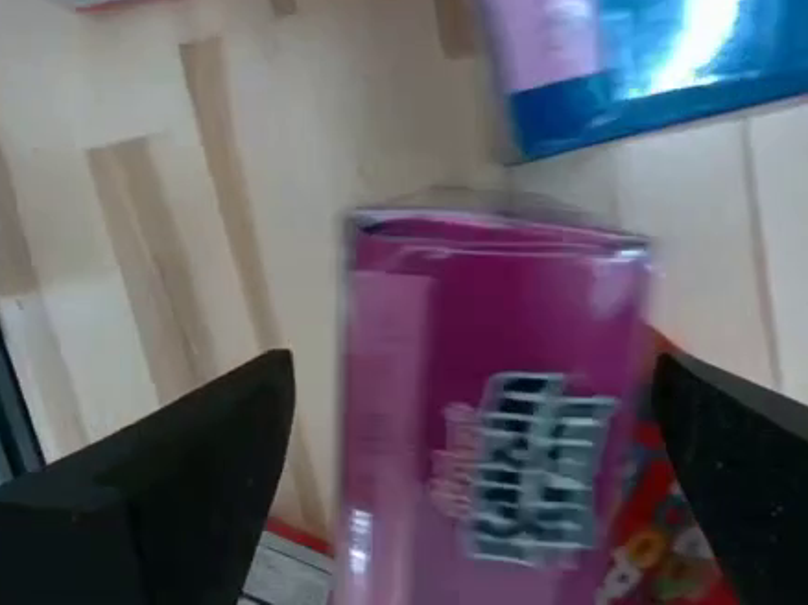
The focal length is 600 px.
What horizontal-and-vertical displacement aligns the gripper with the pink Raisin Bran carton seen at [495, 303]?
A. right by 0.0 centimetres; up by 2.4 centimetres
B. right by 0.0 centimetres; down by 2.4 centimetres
A.

